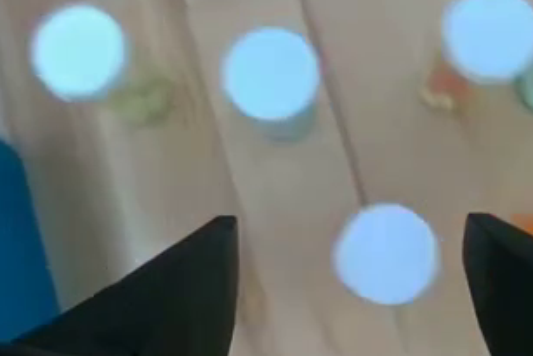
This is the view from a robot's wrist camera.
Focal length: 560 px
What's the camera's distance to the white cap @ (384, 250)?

approx. 15 centimetres

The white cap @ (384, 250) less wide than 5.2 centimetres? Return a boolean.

true

